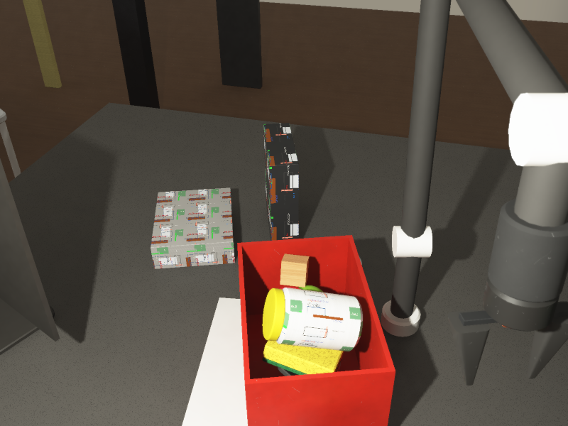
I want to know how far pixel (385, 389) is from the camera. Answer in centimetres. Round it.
79 centimeters.
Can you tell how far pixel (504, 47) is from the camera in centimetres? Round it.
49 centimeters.
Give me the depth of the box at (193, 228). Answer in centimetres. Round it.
123 centimeters.
